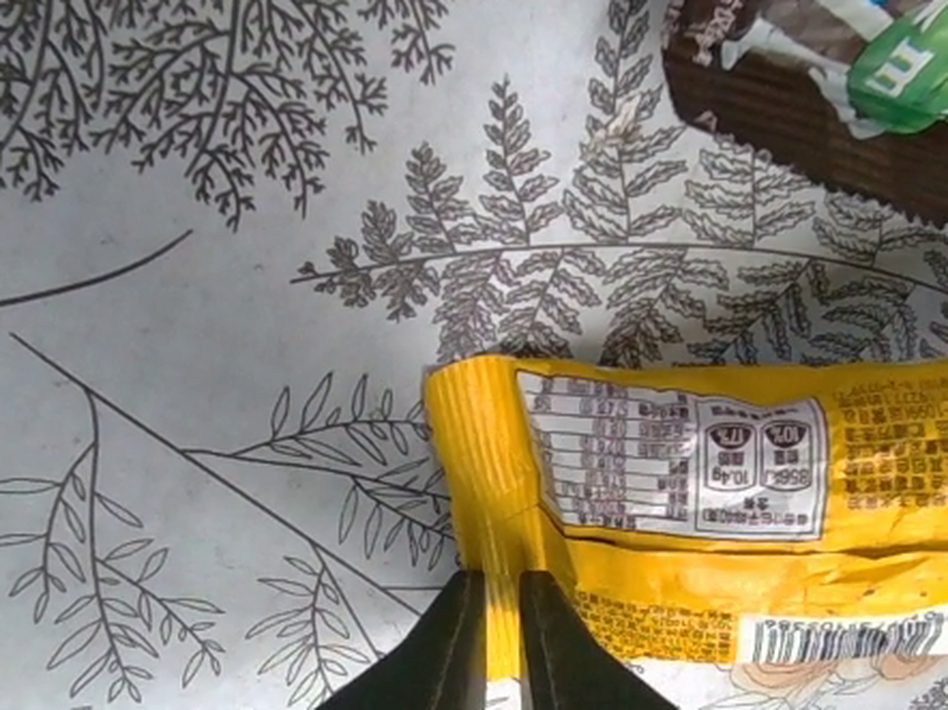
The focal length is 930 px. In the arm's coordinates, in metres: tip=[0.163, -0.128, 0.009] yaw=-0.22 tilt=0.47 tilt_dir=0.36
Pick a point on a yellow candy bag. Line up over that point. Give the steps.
Yellow candy bag: pixel (775, 513)
Spot straight below the gripper: (503, 576)
Error right in the image ≈ 0.030 m
Error up in the image ≈ 0.023 m
Image right, in the arm's axes = (cos(yaw), sin(yaw)) = (cos(-0.22), sin(-0.22)) = (0.976, -0.218)
Image up, in the arm's axes = (-sin(yaw), cos(yaw)) = (0.218, 0.976)
Move = error right * image right + error up * image up = 0.030 * (0.976, -0.218) + 0.023 * (0.218, 0.976) = (0.034, 0.016) m
New position = tip + move = (0.163, -0.128) + (0.034, 0.016) = (0.197, -0.112) m
Length of the move = sqrt(0.034^2 + 0.016^2) = 0.038 m
Lined up before moving (within 0.02 m)? 0.038 >= 0.02, so no
